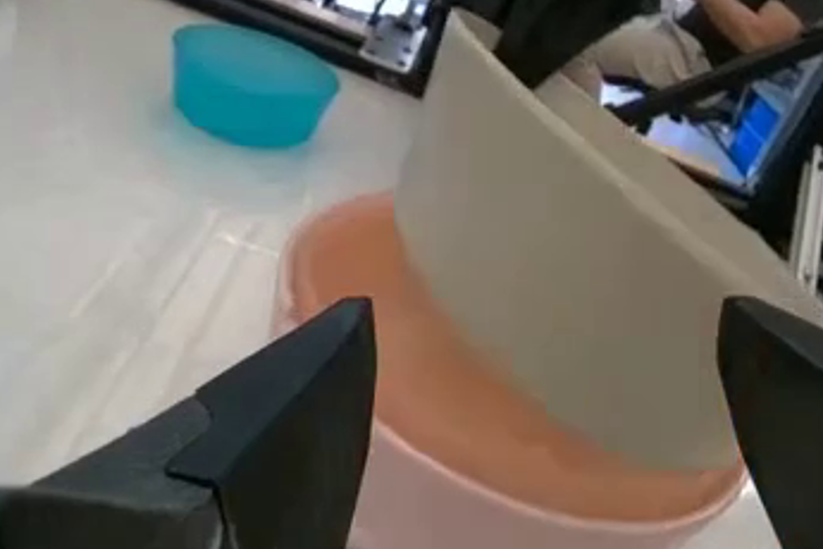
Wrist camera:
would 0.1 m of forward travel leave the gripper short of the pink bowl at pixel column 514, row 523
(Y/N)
N
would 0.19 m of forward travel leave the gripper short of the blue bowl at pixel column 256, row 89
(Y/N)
Y
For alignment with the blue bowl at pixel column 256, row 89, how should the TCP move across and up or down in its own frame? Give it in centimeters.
16.0 cm left, 5.1 cm down.
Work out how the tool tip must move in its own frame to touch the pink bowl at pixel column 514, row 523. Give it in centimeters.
0.1 cm left, 9.8 cm down, 7.0 cm forward.
